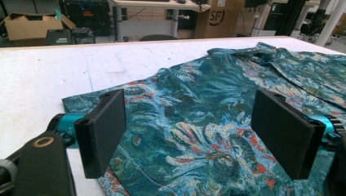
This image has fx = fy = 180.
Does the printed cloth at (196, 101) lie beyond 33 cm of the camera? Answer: nope
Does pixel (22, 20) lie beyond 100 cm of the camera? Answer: yep
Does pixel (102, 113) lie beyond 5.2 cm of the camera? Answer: yep
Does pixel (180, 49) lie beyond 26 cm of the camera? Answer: yep
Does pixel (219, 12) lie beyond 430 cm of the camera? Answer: nope
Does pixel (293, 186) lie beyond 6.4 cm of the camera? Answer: yep
